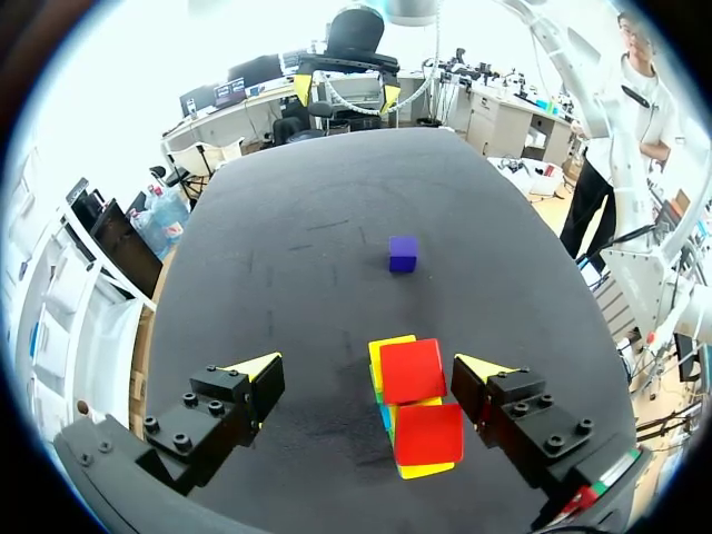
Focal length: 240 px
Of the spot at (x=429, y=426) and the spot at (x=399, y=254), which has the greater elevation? the spot at (x=429, y=426)
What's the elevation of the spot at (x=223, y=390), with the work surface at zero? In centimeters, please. 15.8 cm
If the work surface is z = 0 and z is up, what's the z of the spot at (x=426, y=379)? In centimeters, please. 12.0 cm
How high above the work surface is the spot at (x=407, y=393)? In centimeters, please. 11.9 cm
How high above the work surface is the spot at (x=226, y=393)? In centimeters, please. 15.8 cm
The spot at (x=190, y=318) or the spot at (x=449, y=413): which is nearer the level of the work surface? the spot at (x=190, y=318)
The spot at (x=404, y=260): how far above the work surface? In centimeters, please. 2.3 cm
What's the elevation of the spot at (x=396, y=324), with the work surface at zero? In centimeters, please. 0.0 cm
